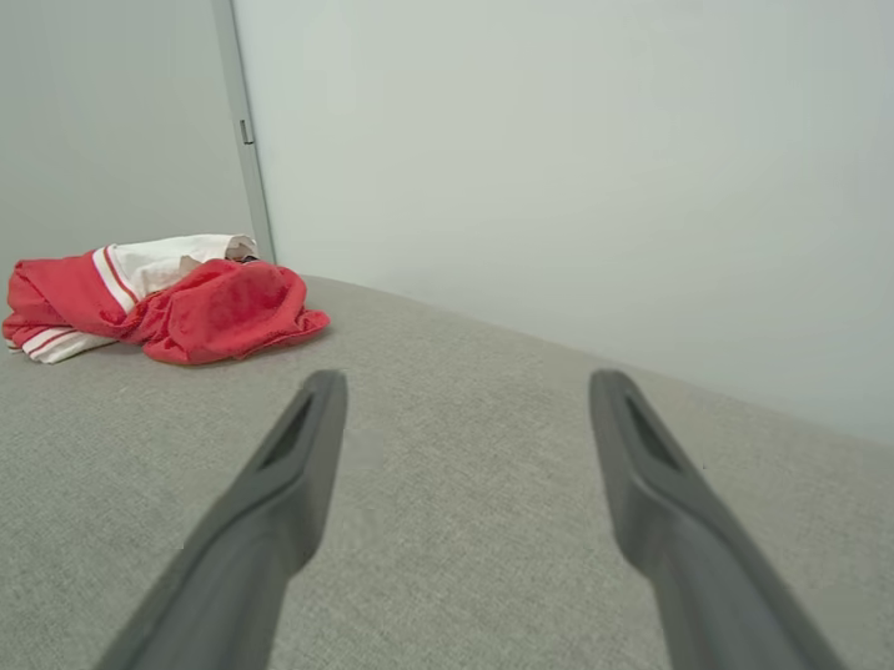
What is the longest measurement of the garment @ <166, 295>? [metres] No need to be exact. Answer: That's around 0.24 metres.
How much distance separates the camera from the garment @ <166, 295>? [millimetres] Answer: The camera is 464 millimetres from the garment @ <166, 295>.
